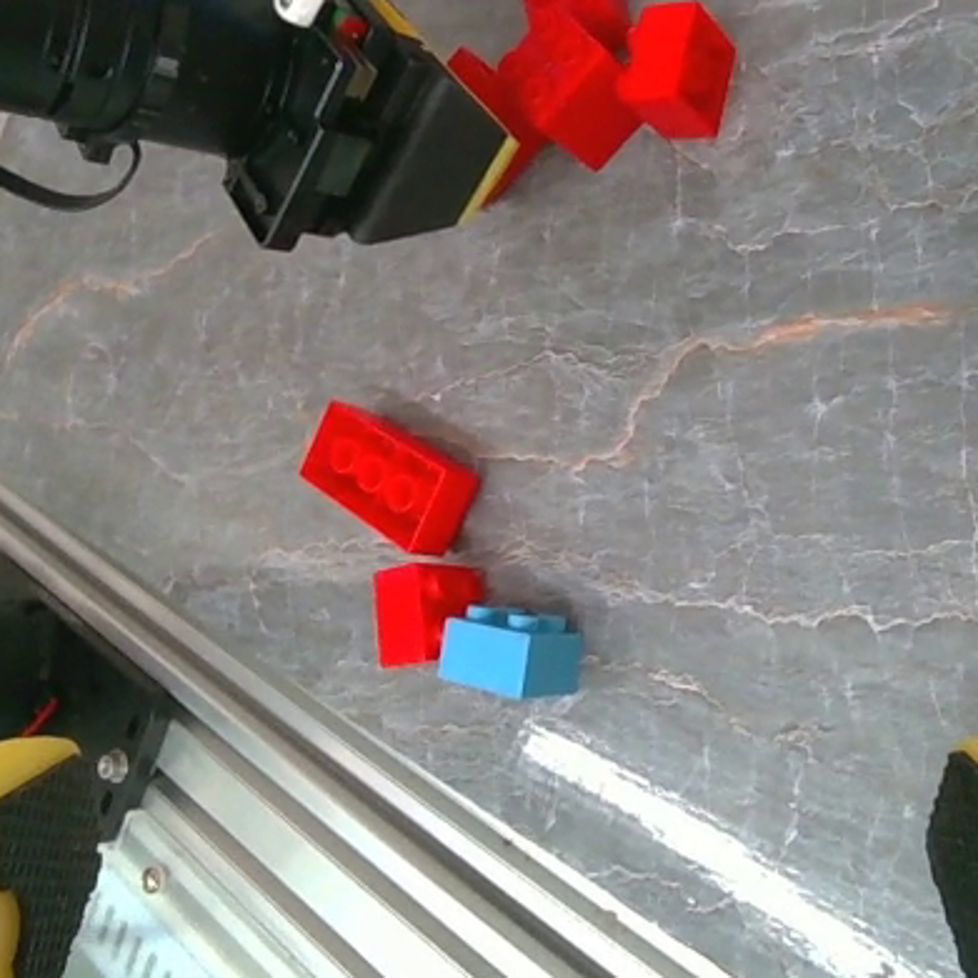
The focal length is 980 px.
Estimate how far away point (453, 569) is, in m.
0.327
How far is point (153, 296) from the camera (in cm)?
47.8
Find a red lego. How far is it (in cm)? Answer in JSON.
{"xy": [383, 473], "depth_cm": 34.4}
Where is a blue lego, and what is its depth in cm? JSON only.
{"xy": [501, 649], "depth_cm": 29.1}
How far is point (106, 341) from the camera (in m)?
0.496
